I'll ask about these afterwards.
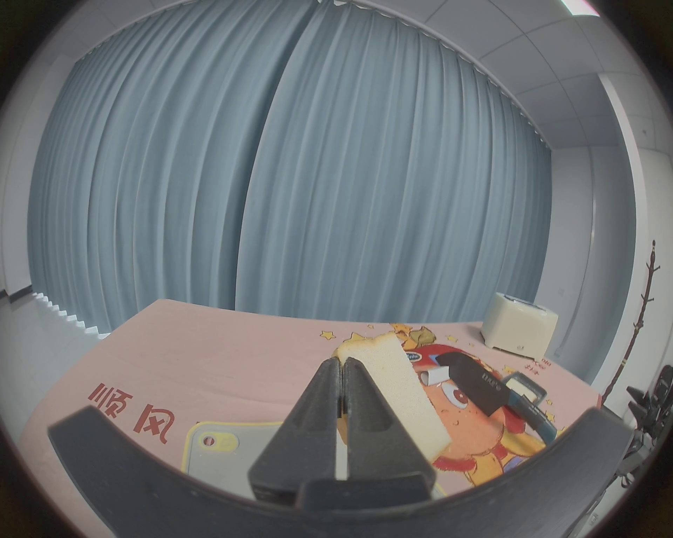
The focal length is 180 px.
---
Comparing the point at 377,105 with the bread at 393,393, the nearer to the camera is the bread at 393,393.
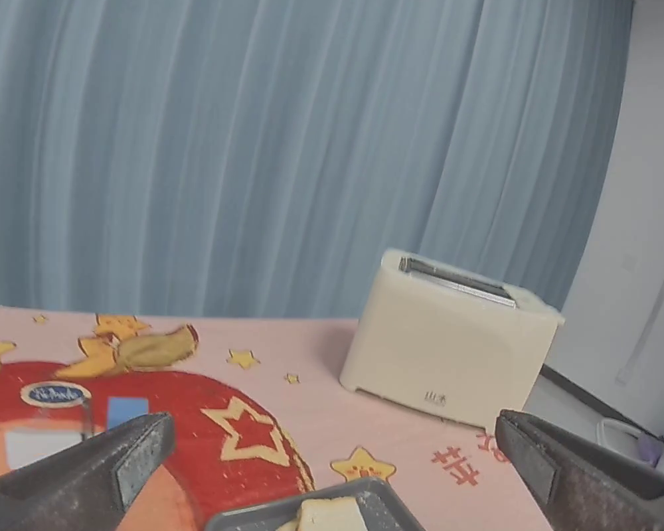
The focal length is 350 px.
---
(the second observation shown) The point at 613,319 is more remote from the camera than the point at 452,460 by 1.565m.
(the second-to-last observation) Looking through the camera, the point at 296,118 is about 0.756m away.
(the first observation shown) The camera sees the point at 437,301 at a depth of 1.207m.
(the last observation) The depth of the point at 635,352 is 1.770m.
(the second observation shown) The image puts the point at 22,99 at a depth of 0.586m.
